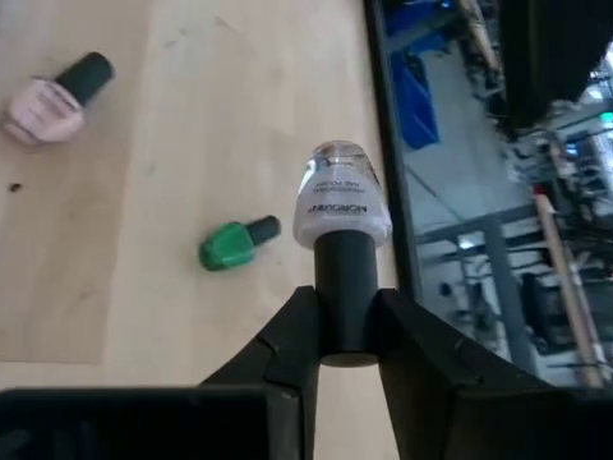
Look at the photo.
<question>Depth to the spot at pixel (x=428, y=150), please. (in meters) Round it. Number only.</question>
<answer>3.59</answer>
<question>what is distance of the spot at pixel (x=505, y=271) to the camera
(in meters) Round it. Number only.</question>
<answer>2.53</answer>
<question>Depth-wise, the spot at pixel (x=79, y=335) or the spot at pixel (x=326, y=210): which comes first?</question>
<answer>spot at pixel (x=326, y=210)</answer>
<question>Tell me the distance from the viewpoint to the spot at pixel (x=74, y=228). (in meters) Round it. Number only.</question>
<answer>0.18</answer>
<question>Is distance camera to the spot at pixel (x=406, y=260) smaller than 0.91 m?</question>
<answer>yes</answer>
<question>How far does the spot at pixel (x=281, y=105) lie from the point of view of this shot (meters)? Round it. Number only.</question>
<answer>0.34</answer>
